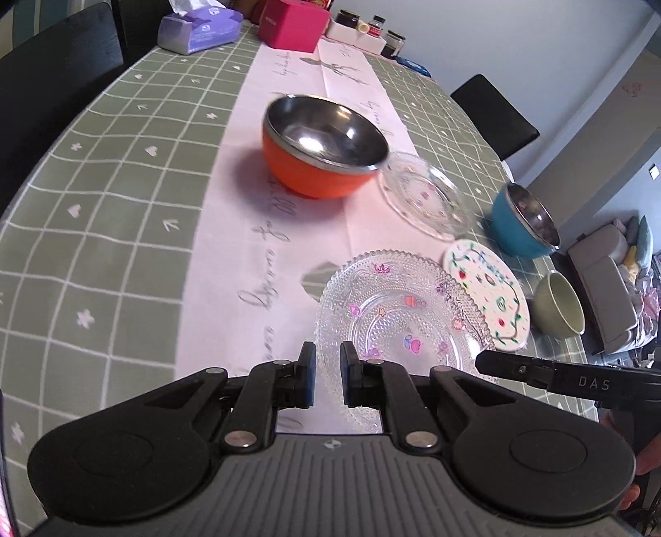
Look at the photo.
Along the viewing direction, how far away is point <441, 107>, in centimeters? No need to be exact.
around 71 centimeters
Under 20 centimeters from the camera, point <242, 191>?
no
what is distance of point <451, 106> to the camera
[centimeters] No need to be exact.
around 77 centimeters
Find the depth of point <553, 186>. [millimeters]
around 2151 millimeters
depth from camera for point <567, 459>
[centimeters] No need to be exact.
around 4 centimeters
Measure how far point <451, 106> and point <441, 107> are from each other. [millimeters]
around 96 millimeters
